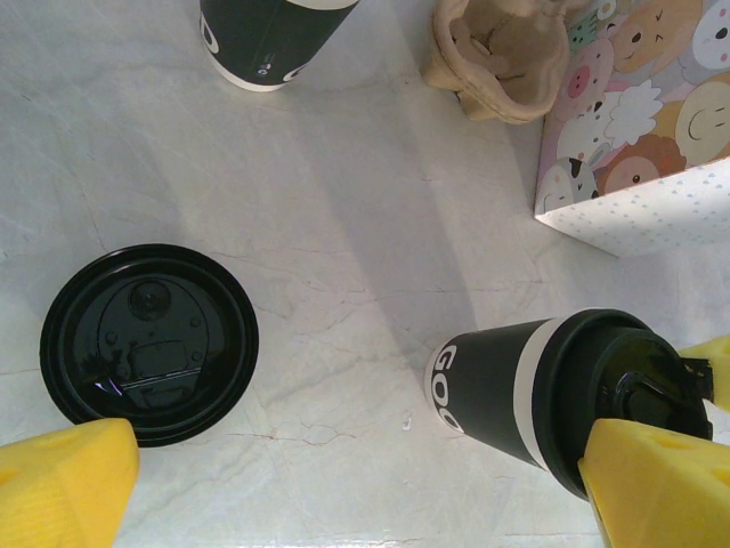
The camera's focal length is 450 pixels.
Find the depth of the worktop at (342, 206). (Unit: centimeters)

It's roughly 29cm from the lens.

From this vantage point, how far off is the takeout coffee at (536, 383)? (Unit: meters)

Roughly 0.20m from the viewpoint.

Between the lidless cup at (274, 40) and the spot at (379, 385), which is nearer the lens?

I'd say the lidless cup at (274, 40).

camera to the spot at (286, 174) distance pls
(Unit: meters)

About 0.28m.

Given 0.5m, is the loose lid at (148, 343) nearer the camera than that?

yes

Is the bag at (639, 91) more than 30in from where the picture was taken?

no

